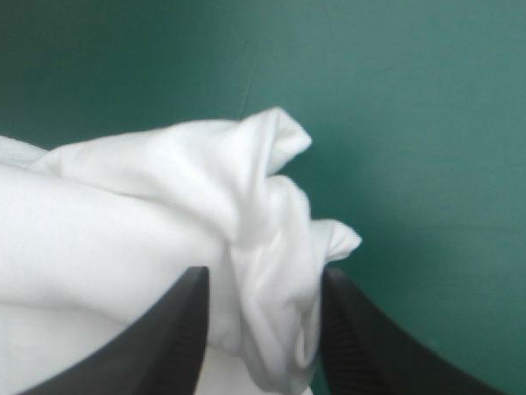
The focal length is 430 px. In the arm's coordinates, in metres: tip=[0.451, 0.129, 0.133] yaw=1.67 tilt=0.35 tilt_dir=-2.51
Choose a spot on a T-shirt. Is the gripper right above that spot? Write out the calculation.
T-shirt: at (263, 275)
Where the gripper would land: (263, 298)
Offset right in the image ~ 0.000 m
Offset up in the image ~ 0.007 m
Image right, in the arm's axes = (cos(yaw), sin(yaw)) = (cos(1.67), sin(1.67)) = (-0.099, 0.995)
Image up, in the arm's axes = (-sin(yaw), cos(yaw)) = (-0.995, -0.099)
Move = offset right * image right + offset up * image up = 0.000 * (-0.099, 0.995) + 0.007 * (-0.995, -0.099) = (-0.007, -0.001) m
Target = tip + move = (0.451, 0.129) + (-0.007, -0.001) = (0.444, 0.128) m
Length of the move = sqrt((-0.007)**2 + (-0.001)**2) = 0.007 m
Lined up (within 0.02 m)? 0.007 < 0.02, so yes
